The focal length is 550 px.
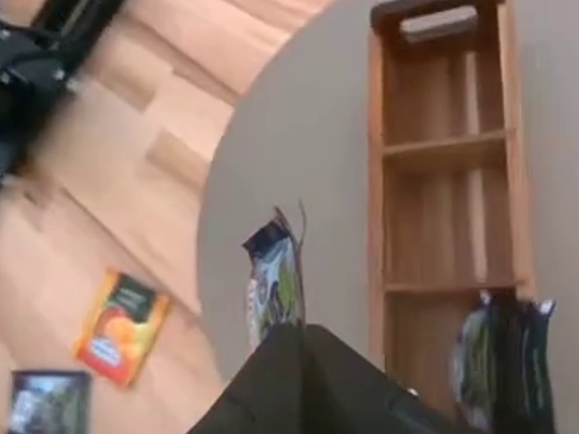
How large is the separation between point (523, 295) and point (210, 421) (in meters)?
0.232

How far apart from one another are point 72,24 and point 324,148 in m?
0.291

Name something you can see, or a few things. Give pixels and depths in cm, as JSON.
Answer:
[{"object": "sachet", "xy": [275, 286], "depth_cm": 13.7}, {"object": "tray", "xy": [443, 148], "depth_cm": 30.8}]

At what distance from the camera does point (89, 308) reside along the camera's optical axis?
1.387 feet

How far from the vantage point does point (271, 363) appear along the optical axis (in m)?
0.084

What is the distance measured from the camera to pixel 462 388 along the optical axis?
0.271 meters

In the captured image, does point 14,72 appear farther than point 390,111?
Yes

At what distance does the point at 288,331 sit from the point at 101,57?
18.44 inches

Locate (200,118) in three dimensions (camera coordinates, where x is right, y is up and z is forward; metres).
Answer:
(-0.071, 0.077, 0.435)

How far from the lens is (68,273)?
1.451 ft

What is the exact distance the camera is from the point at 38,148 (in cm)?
50.1

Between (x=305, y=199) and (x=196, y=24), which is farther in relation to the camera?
(x=196, y=24)

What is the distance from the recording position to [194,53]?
45.7cm

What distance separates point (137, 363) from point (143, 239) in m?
0.096

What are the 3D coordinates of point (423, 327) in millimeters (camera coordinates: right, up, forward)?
(74, -63, 313)

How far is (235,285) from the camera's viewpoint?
0.380 meters

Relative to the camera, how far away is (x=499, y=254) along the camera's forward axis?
0.313 m

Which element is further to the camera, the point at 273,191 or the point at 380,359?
the point at 273,191
